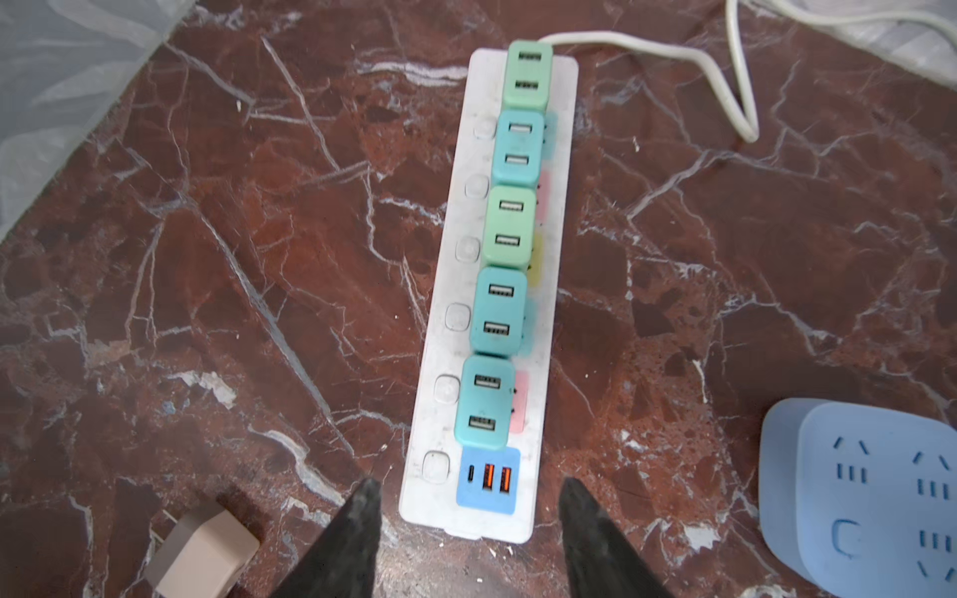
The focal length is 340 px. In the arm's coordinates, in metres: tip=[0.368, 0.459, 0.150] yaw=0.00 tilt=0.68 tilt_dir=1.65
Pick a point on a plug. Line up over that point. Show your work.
Plug: pixel (483, 416)
Where the gripper would land: (471, 447)
Gap right in the picture ≈ 0.006 m
Gap up in the picture ≈ 0.013 m
Picture right, in the arm's axes = (cos(yaw), sin(yaw)) = (cos(0.00), sin(0.00)) = (1.000, 0.000)
Picture up, in the arm's axes = (-sin(yaw), cos(yaw)) = (0.000, 1.000)
Move = gap right × picture right + gap up × picture up = 0.006 × (1.000, 0.000) + 0.013 × (0.000, 1.000) = (0.006, 0.013) m
Target = tip + move = (0.368, 0.459) + (0.006, 0.013) = (0.374, 0.472) m
Length of the move = √(0.006² + 0.013²) = 0.014 m
Lined up before moving (within 0.02 m)? 0.014 < 0.02, so yes
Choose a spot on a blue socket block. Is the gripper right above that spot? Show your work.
Blue socket block: pixel (486, 491)
Where the gripper would land: (471, 447)
Gap right in the picture ≈ 0.007 m
Gap up in the picture ≈ -0.031 m
Picture right, in the arm's axes = (cos(yaw), sin(yaw)) = (cos(0.00), sin(0.00)) = (1.000, 0.000)
Picture up, in the arm's axes = (-sin(yaw), cos(yaw)) = (0.000, 1.000)
Move = gap right × picture right + gap up × picture up = 0.007 × (1.000, 0.000) + (-0.031) × (0.000, 1.000) = (0.007, -0.031) m
Target = tip + move = (0.368, 0.459) + (0.007, -0.031) = (0.375, 0.428) m
Length of the move = √(0.007² + (-0.031)²) = 0.032 m
Lined up (within 0.02 m)? 0.032 ≥ 0.02, so no
